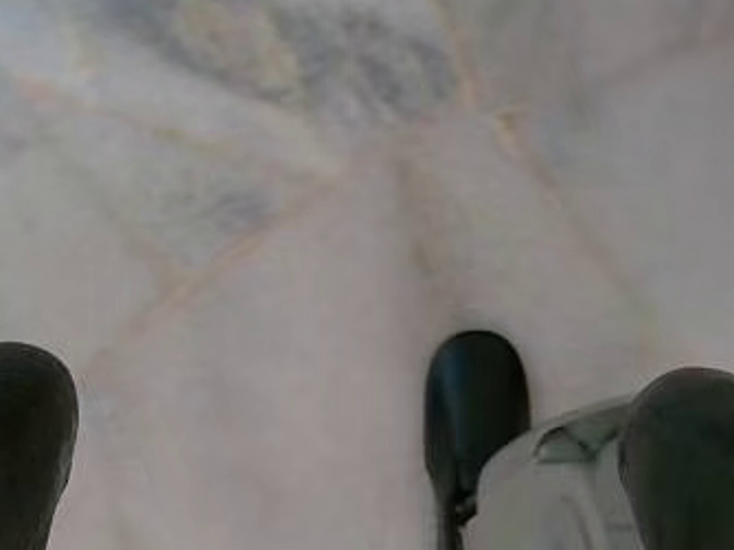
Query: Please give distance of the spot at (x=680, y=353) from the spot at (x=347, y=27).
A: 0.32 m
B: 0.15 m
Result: A: 0.32 m
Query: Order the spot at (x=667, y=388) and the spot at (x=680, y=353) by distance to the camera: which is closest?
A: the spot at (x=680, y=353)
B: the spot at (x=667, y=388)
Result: B: the spot at (x=667, y=388)
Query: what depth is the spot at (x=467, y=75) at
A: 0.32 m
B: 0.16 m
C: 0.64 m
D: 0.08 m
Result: C: 0.64 m
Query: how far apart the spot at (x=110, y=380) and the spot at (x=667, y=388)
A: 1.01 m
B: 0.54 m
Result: B: 0.54 m
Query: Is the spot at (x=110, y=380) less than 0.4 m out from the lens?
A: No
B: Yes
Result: A: No
